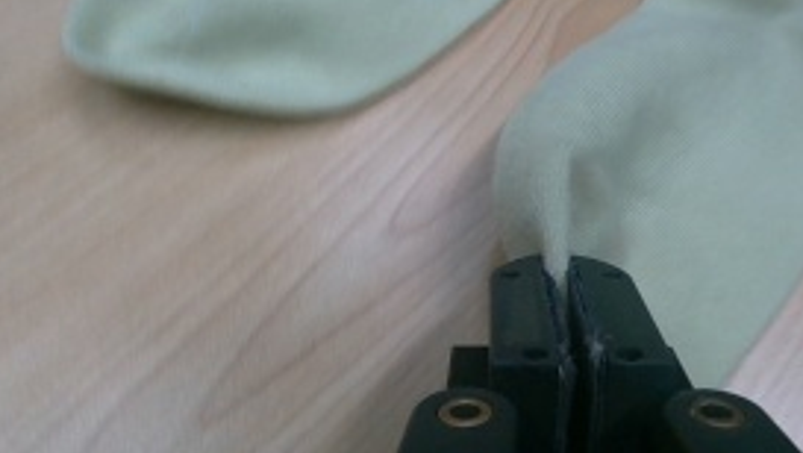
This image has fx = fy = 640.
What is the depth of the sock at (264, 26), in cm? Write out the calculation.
Physical span ≈ 9.1 cm
Edges: (66, 26), (466, 26)
Span in pixels = 466 − 66 = 400 px
Depth = focal length × physical span ÷ span in pixels = 640 × 9.1 ÷ 400 = 14.6 cm
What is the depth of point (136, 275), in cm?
12.0
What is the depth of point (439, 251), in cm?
13.1
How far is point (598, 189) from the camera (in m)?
0.12
